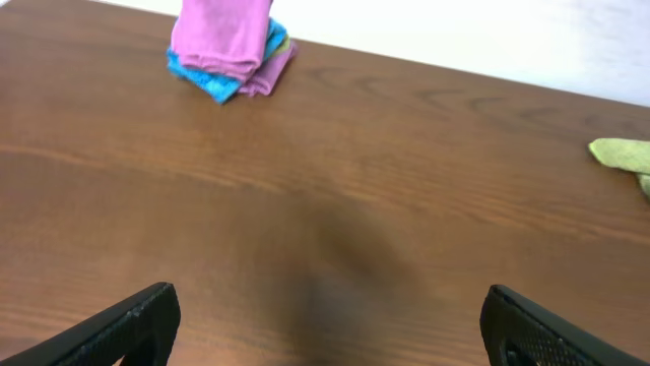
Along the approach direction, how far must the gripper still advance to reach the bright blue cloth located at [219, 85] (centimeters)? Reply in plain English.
The forward offset of the bright blue cloth located at [219, 85] from the gripper's fingertips along the gripper's pointing direction is 40.2 centimeters.
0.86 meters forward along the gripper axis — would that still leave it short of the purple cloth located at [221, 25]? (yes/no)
no
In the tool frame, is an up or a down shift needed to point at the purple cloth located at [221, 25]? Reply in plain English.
In gripper coordinates, the vertical direction toward the purple cloth located at [221, 25] is up.
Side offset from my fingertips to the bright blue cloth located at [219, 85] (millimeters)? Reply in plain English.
The TCP must translate sideways to align with the bright blue cloth located at [219, 85], by 150 millimeters left.
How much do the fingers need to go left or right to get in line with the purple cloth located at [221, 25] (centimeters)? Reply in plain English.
The off-center distance of the purple cloth located at [221, 25] from the gripper centerline is 13.8 centimeters left.
